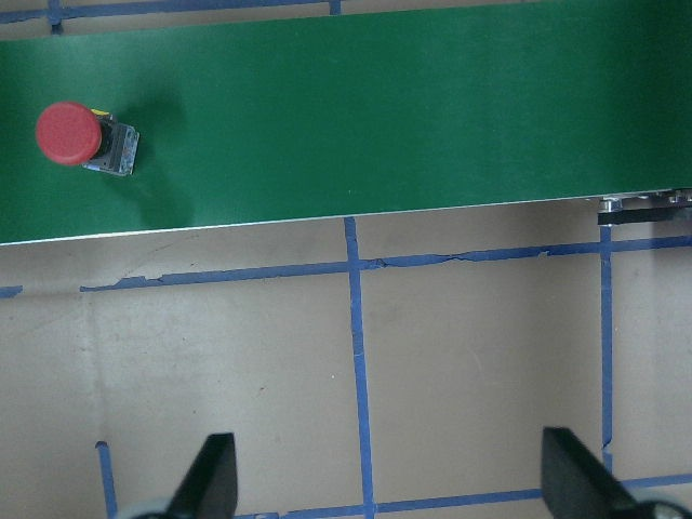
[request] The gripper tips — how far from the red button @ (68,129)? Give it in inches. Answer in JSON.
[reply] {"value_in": 11.3}
